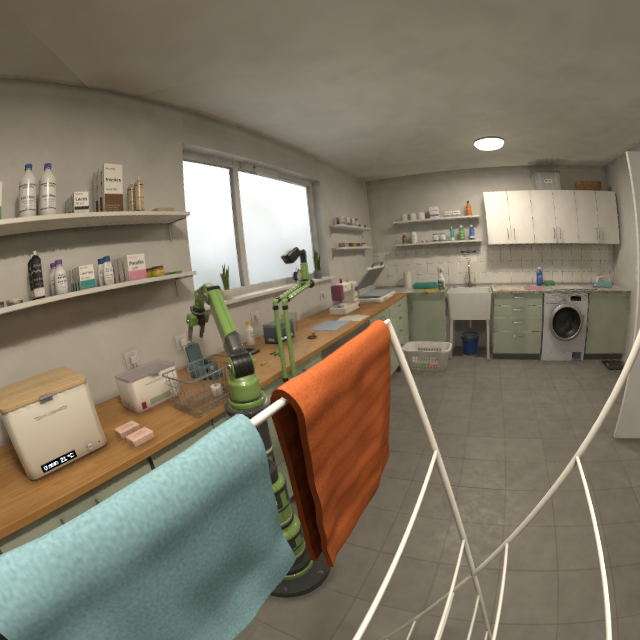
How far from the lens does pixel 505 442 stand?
1.947 metres

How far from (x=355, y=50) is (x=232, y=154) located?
1.171 m

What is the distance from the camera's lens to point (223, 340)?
3.520 ft

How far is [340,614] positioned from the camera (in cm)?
92.8

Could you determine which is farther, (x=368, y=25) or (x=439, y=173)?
(x=439, y=173)

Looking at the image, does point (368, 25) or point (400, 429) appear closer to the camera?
point (368, 25)

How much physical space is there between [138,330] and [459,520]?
1.592 meters

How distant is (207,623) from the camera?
0.135 m

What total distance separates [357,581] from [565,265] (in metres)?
4.251

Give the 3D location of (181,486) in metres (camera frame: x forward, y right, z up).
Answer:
(0.143, -0.074, -0.089)

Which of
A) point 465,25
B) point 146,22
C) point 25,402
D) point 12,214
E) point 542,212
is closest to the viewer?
point 25,402

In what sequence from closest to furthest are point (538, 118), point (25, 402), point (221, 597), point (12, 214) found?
point (221, 597) → point (25, 402) → point (12, 214) → point (538, 118)

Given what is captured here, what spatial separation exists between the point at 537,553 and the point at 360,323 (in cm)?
198.8

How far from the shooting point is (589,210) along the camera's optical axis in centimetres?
274.9

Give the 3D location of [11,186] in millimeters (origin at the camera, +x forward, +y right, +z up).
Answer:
(801, -1309, 566)

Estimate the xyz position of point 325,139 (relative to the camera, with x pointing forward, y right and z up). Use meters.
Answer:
(2.555, 0.050, 1.633)

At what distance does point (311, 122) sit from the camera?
2.148m

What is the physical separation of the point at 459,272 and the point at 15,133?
15.239 feet

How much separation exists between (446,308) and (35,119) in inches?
167.65

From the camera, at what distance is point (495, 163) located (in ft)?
10.888

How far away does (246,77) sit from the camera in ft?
4.526

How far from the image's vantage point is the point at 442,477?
0.499 m

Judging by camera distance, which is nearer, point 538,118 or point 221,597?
point 221,597
